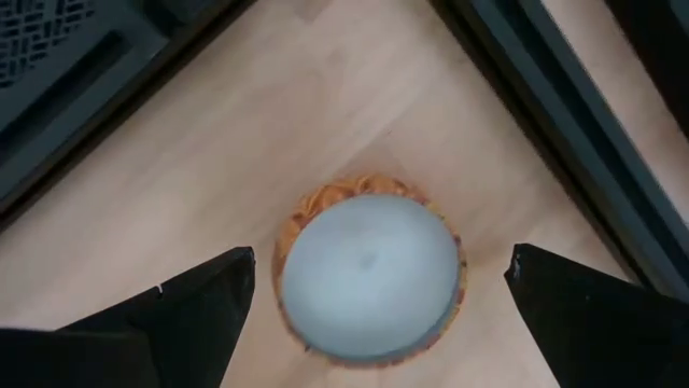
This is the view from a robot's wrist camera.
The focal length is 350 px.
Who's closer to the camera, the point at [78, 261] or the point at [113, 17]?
the point at [113, 17]
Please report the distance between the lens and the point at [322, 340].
about 0.110 meters
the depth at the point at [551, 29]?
about 0.116 meters
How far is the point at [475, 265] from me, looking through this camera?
about 0.147 meters
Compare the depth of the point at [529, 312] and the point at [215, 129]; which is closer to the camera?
the point at [529, 312]
